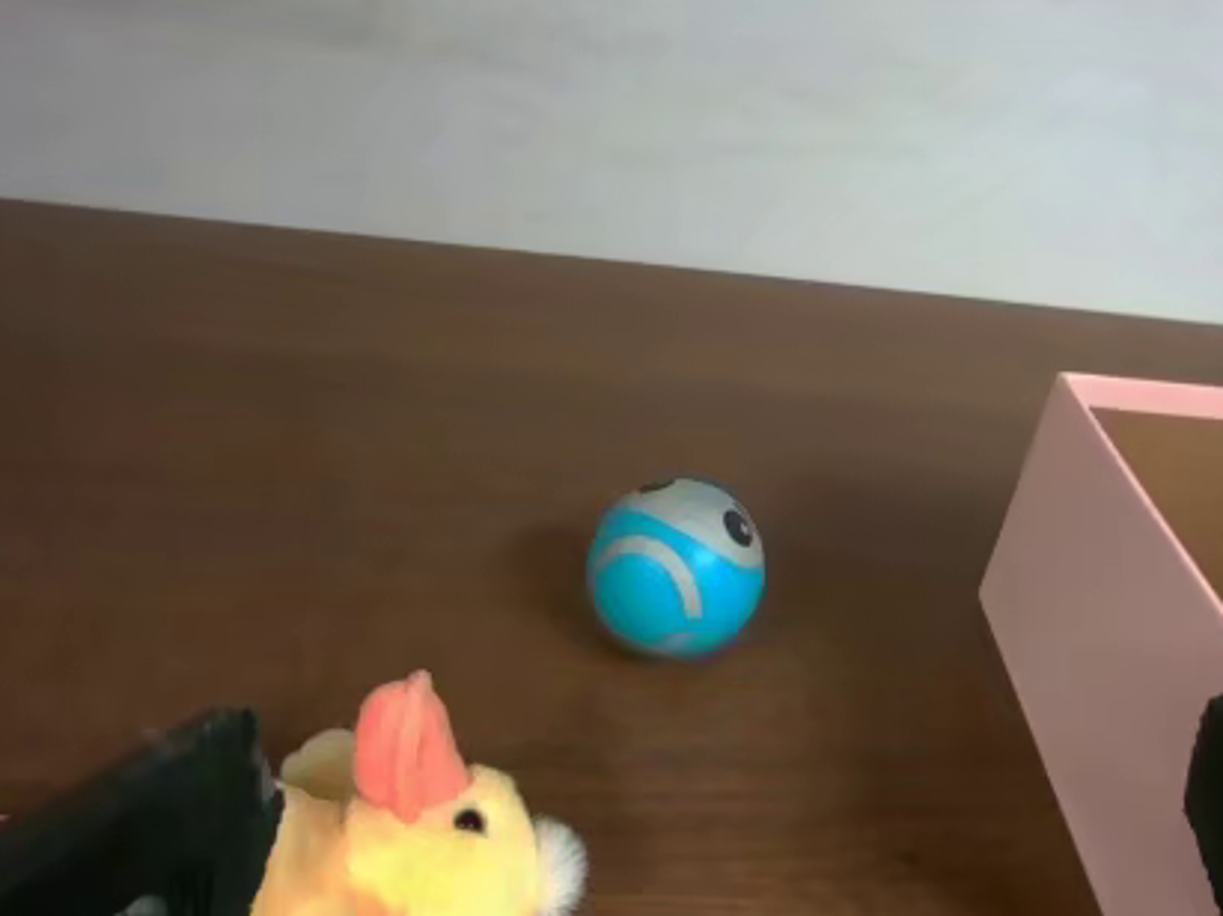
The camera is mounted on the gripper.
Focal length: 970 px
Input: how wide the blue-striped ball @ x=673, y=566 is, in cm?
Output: 5.5
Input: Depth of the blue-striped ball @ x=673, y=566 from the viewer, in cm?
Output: 29.8
